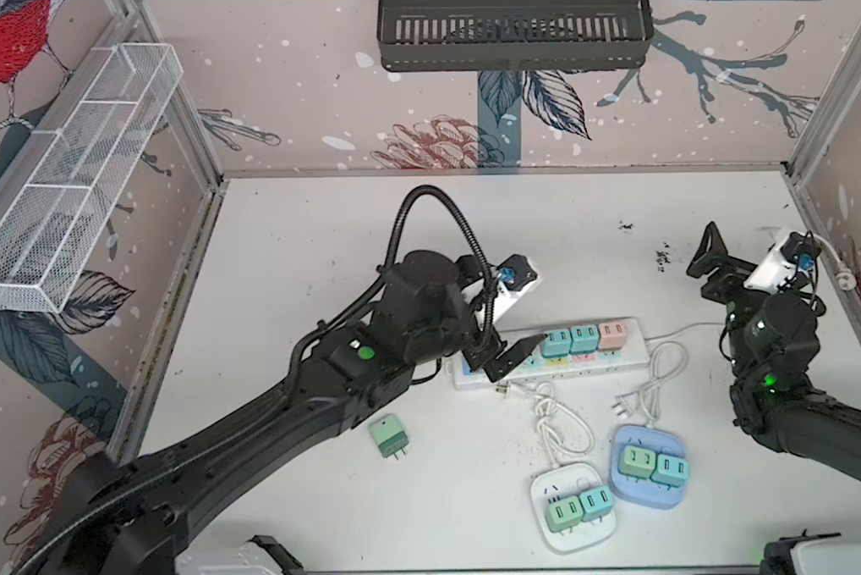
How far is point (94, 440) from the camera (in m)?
0.909
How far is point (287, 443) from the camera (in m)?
0.620
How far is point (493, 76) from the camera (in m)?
1.121
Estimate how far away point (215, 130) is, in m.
1.205
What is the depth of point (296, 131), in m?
1.207
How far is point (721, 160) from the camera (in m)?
1.269
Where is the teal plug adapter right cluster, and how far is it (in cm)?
(596, 503), 76.3 cm
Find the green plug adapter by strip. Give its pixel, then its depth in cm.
(635, 461), 79.7 cm
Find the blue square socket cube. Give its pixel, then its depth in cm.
(626, 491), 82.0 cm
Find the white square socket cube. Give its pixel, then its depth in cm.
(573, 506), 75.9 cm
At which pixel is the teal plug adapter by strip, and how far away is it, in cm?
(672, 471), 78.7 cm
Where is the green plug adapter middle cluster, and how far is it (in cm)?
(563, 514), 75.5 cm
